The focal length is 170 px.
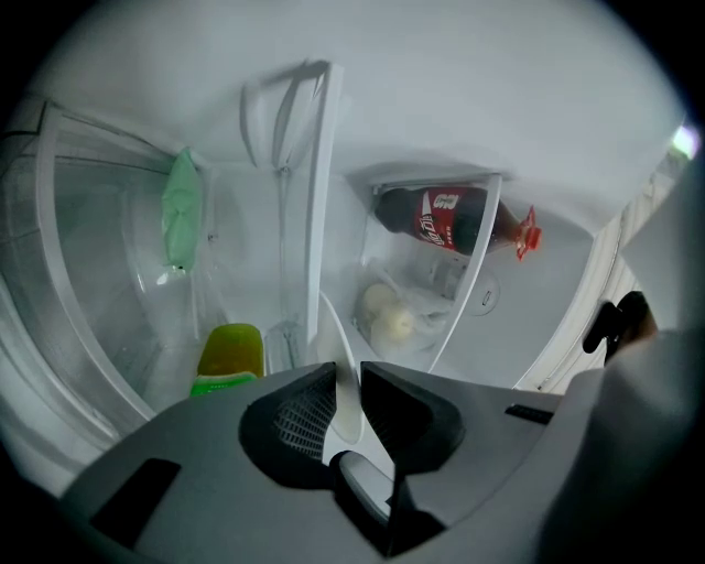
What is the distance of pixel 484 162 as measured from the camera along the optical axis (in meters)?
0.121

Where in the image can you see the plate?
(333, 332)

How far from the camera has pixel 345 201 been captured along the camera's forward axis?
348 millimetres

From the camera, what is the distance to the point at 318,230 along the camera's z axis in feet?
0.246

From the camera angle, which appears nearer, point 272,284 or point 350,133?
point 350,133

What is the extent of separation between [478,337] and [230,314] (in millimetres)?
573

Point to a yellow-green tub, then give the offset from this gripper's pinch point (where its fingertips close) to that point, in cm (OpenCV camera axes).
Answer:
(231, 353), offset (-19.8, 6.1, 10.9)

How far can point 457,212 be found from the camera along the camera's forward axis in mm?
194

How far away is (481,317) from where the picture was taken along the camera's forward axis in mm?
325

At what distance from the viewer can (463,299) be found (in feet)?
0.616

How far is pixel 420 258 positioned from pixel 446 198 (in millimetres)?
271

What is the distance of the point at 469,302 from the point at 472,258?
0.236 metres

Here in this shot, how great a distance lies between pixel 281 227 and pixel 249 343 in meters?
0.229

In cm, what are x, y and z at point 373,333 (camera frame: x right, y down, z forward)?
(5.4, 12.5, 38.8)

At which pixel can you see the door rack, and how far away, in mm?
(468,281), 181 mm

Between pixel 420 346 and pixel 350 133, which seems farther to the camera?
pixel 420 346

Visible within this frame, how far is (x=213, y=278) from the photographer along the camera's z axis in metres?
0.278

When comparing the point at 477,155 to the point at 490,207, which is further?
the point at 490,207

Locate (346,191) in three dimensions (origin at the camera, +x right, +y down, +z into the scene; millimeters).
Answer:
(-11, -200, 339)

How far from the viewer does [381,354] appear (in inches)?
14.32
